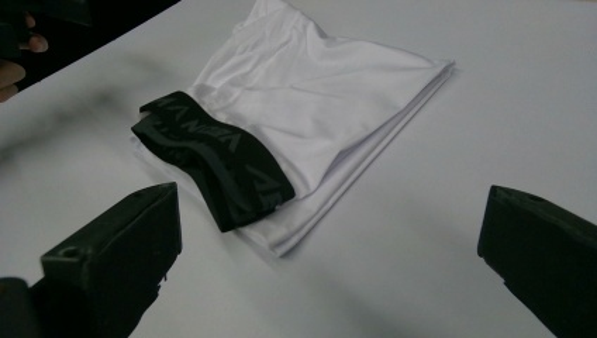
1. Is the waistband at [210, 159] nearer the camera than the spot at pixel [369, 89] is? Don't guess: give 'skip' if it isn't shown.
yes
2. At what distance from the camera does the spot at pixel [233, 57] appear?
31.1 centimetres
